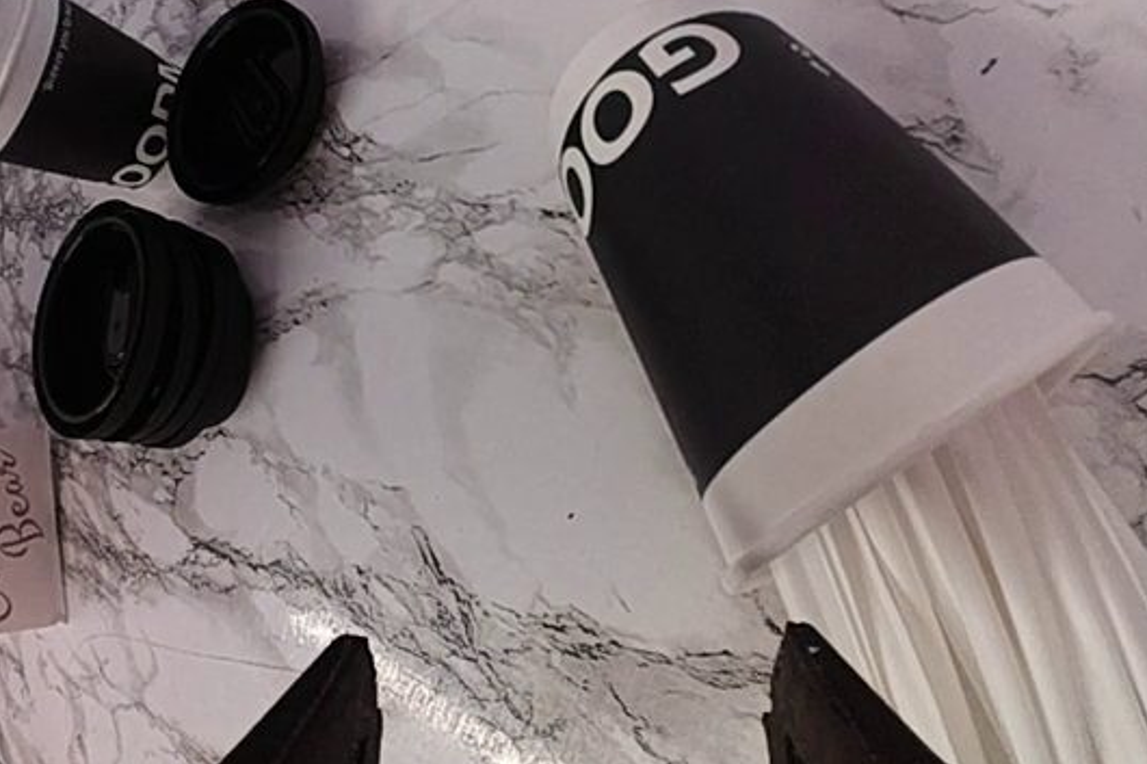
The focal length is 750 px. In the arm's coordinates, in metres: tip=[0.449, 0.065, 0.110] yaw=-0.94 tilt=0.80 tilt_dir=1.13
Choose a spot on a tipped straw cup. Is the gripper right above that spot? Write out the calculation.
Tipped straw cup: at (801, 269)
Going straight down, the gripper lands at: (741, 573)
Gap right in the picture ≈ 0.030 m
Gap up in the picture ≈ 0.058 m
Picture right, in the arm's axes = (cos(yaw), sin(yaw)) = (cos(-0.94), sin(-0.94)) = (0.590, -0.808)
Picture up, in the arm's axes = (-sin(yaw), cos(yaw)) = (0.808, 0.590)
Move = gap right × picture right + gap up × picture up = 0.030 × (0.590, -0.808) + 0.058 × (0.808, 0.590) = (0.065, 0.010) m
New position = tip + move = (0.449, 0.065) + (0.065, 0.010) = (0.514, 0.075) m
Distance to move = √(0.065² + 0.010²) = 0.066 m
Lined up (within 0.02 m)? 0.066 ≥ 0.02, so no
